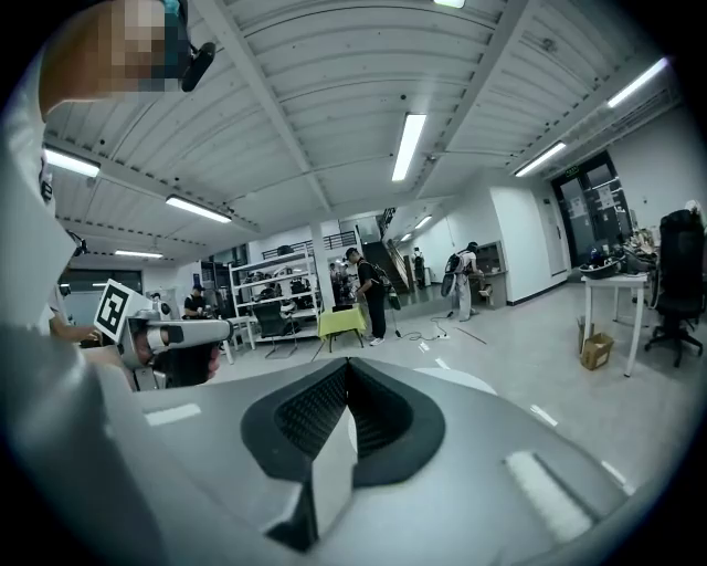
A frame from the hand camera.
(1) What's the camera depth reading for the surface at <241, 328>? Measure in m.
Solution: 3.68m.
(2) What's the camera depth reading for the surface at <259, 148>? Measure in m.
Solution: 1.70m.
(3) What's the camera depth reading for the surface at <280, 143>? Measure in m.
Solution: 1.72m.
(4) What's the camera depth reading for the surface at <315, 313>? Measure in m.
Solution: 3.45m.
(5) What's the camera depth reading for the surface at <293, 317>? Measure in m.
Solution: 3.53m.
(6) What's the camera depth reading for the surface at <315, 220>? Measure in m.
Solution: 3.97m.
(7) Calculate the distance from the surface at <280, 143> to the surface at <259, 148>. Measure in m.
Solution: 0.29m.
